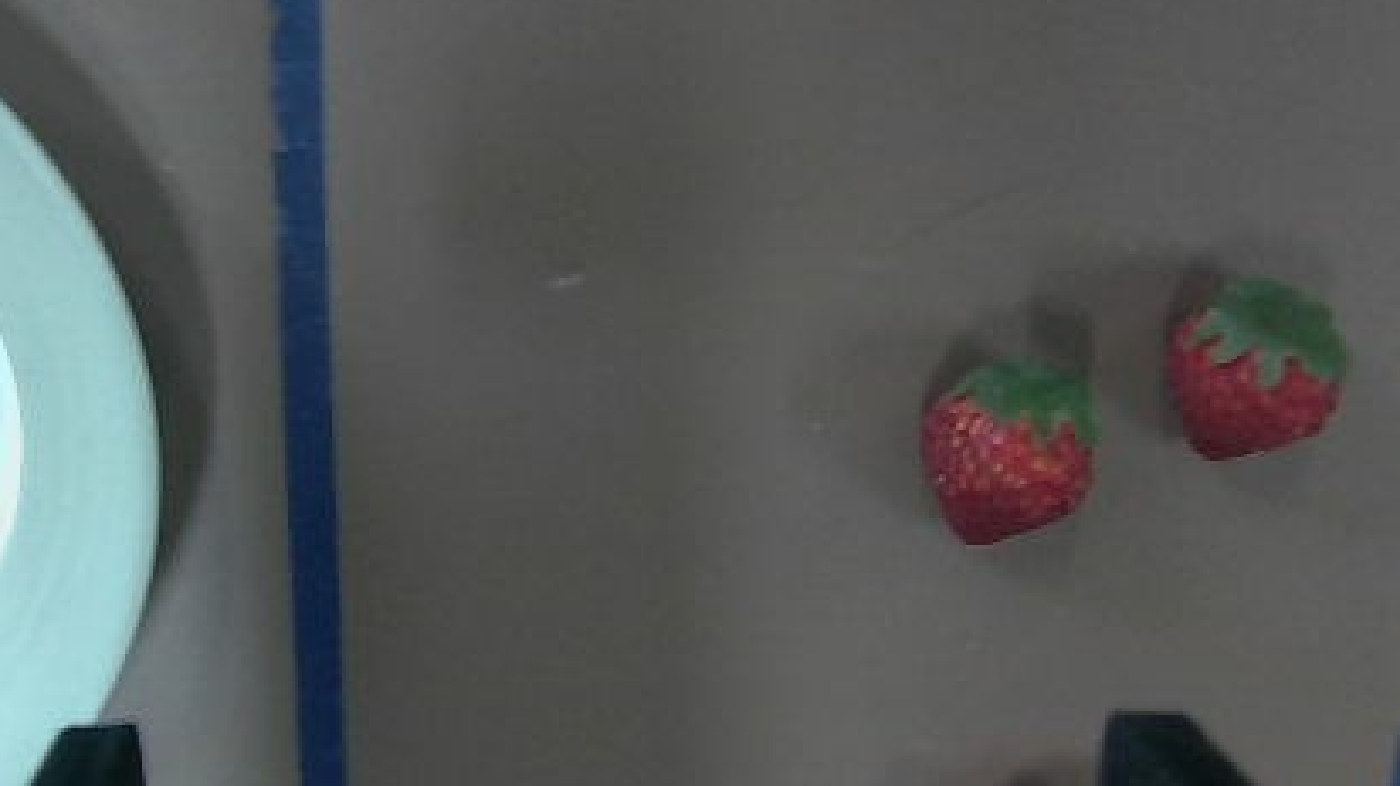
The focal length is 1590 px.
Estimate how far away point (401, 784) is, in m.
0.335
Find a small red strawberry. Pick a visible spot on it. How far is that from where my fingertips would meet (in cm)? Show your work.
Where the fingertips would meet: at (619, 762), depth ≈ 15.9 cm
Small red strawberry: at (1008, 442), depth ≈ 29.5 cm
Forward = object depth − fingertip depth = 29.5 − 15.9 = 13.6 cm
Right of the fingertips ≈ 8.2 cm
Down from the fingertips ≈ -2.7 cm
Distance = √(forward² + right² + down²) = √(13.6² + 8.2² + (-2.7)²) = 16.1 cm
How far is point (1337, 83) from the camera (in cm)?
30.5
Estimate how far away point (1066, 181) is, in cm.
30.7
